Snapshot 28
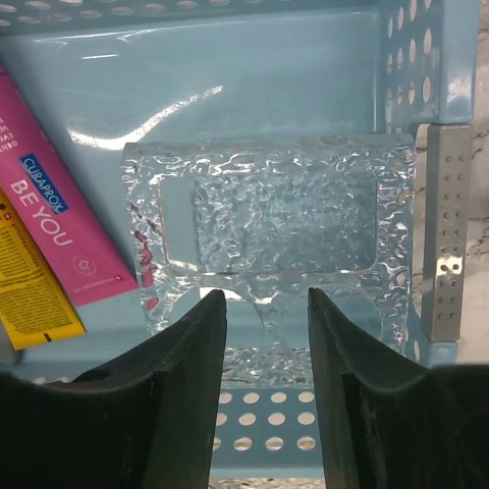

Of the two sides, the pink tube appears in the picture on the left.
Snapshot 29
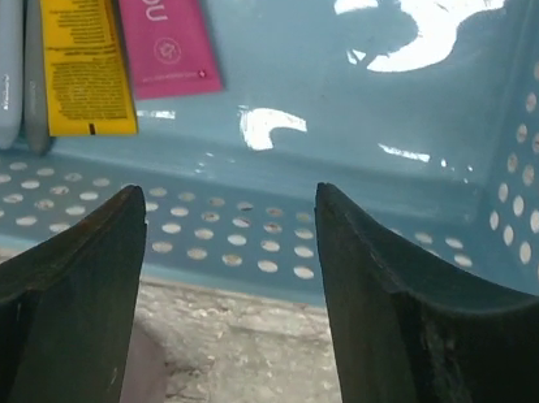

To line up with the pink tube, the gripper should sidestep left.
